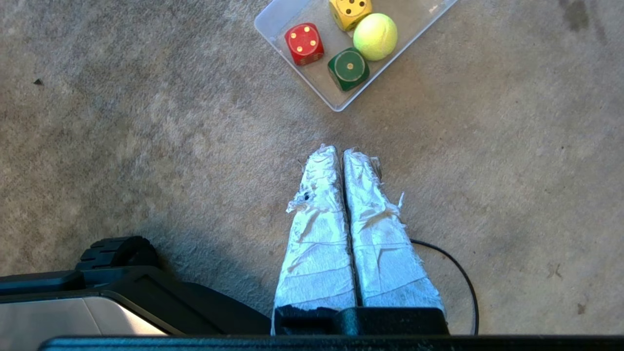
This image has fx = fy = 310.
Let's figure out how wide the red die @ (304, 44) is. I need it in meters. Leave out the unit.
0.050

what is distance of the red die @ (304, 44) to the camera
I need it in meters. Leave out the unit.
0.468

